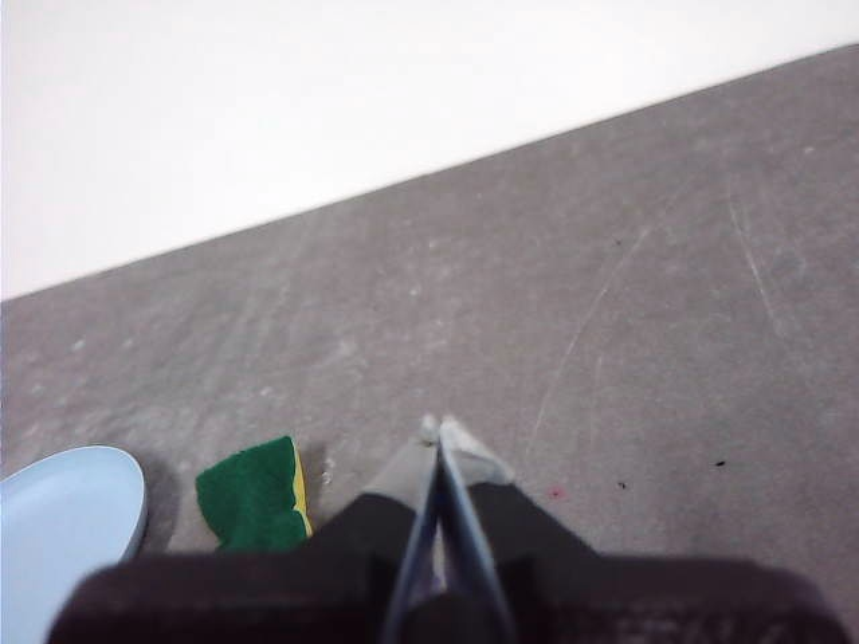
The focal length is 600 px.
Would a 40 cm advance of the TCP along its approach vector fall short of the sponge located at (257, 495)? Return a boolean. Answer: False
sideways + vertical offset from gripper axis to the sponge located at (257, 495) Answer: 11.2 cm to the left, then 16.4 cm down.
